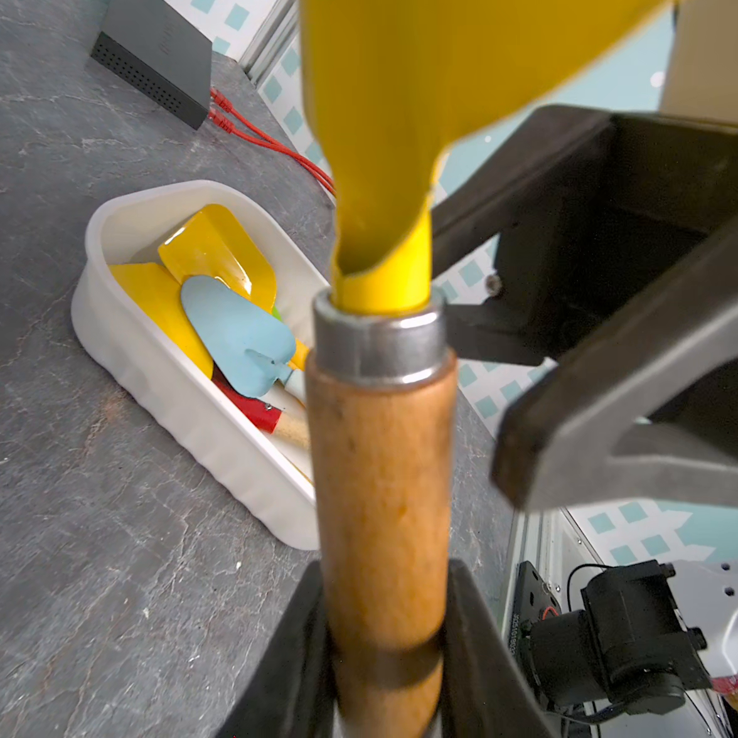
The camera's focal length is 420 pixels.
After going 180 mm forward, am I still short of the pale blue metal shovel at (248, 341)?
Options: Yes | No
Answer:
Yes
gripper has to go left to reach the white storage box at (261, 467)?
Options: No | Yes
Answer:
Yes
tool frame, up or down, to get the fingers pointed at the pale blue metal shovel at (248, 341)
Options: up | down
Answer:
down
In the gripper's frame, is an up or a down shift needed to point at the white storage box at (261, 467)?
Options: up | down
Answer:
down
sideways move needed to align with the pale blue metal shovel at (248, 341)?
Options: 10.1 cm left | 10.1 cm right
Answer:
10.1 cm left
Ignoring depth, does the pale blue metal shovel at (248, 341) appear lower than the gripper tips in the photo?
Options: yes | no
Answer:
no
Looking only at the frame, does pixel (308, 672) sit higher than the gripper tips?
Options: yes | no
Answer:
no
